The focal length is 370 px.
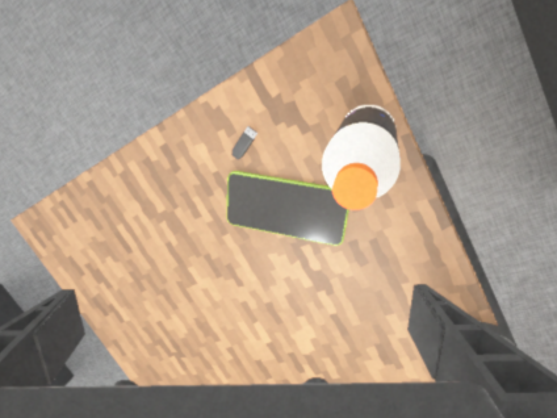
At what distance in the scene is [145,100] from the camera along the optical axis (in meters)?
1.397

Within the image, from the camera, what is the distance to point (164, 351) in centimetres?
64.7

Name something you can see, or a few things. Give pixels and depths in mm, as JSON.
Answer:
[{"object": "plug", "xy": [243, 142], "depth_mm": 450}, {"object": "phone", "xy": [285, 208], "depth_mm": 471}, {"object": "bottle", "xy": [363, 150], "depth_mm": 271}]

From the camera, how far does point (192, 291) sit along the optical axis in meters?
0.576

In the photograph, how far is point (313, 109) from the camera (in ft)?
1.388

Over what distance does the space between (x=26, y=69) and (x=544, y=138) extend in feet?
6.146

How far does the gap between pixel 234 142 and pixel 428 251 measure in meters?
0.273

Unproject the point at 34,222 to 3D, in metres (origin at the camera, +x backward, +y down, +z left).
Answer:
(-0.609, 0.023, 0.406)

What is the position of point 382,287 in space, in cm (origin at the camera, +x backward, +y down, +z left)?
(-48.8, 10.2, -13.5)

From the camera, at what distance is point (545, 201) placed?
117.7 centimetres

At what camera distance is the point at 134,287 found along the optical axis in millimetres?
606

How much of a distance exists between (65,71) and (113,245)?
3.908 ft

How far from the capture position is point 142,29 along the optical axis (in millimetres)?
1295

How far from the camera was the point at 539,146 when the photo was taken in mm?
1123
